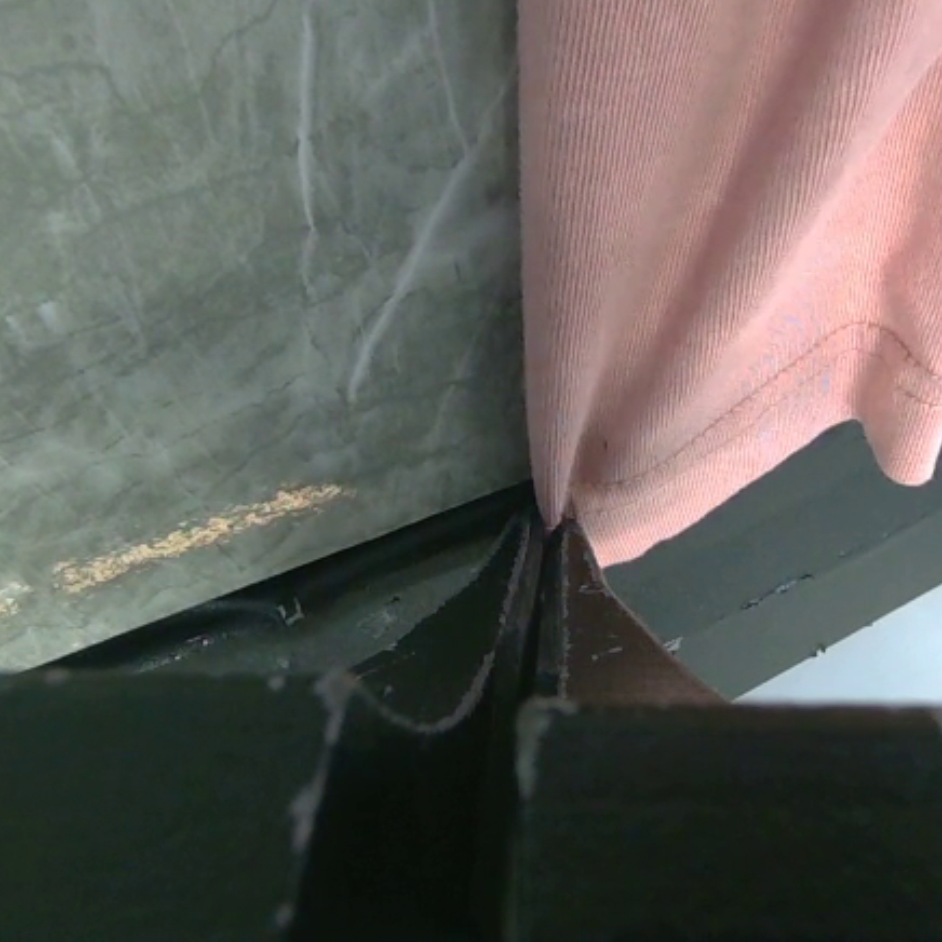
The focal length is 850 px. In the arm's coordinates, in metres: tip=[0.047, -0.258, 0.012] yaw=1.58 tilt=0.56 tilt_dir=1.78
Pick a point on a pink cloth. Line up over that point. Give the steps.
Pink cloth: pixel (854, 167)
Going straight down, the gripper lands at: (537, 515)
Offset right in the image ~ 0.047 m
Offset up in the image ~ 0.061 m
Image right, in the arm's axes = (cos(yaw), sin(yaw)) = (cos(1.58), sin(1.58)) = (-0.009, 1.000)
Image up, in the arm's axes = (-sin(yaw), cos(yaw)) = (-1.000, -0.009)
Move = offset right * image right + offset up * image up = 0.047 * (-0.009, 1.000) + 0.061 * (-1.000, -0.009) = (-0.061, 0.046) m
New position = tip + move = (0.047, -0.258) + (-0.061, 0.046) = (-0.014, -0.212) m
Length of the move = sqrt((-0.061)**2 + 0.046**2) = 0.076 m
Lined up before moving (within 0.02 m)? 0.076 >= 0.02, so no
